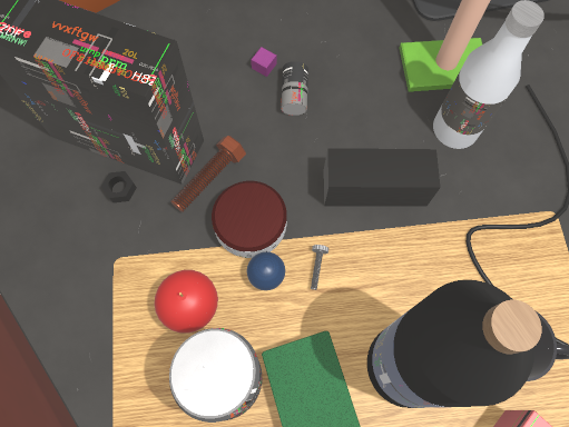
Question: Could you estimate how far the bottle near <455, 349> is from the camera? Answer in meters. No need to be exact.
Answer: 0.37 m.

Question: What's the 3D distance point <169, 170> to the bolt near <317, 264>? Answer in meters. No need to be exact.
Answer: 0.20 m.

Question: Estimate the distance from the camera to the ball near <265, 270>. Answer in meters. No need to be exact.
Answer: 0.62 m.

